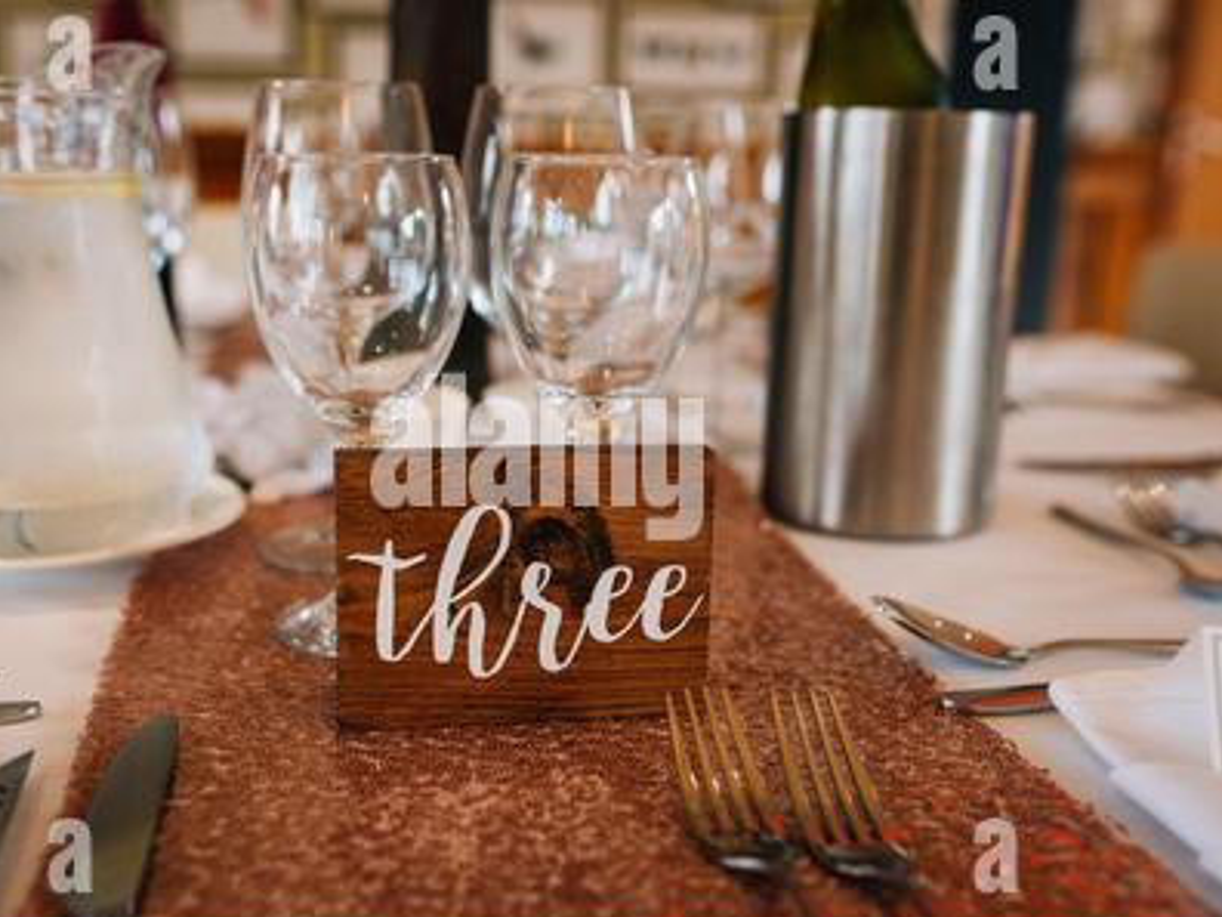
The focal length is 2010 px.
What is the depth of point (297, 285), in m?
0.709
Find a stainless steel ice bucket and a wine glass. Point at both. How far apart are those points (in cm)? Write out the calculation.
Stainless steel ice bucket: pixel (893, 319), depth ≈ 89.6 cm
Wine glass: pixel (353, 301), depth ≈ 71.5 cm
Gap in the image plane ≈ 22.4 cm
Depth gap = 89.6 − 71.5 = 18.1 cm
Total distance = √(gap in the image plane² + depth gap²) = √(22.4² + 18.1²) = 28.8 cm
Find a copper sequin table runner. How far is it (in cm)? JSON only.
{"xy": [553, 779], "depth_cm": 64.3}
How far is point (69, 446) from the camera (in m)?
0.778
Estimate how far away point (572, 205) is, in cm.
72.0
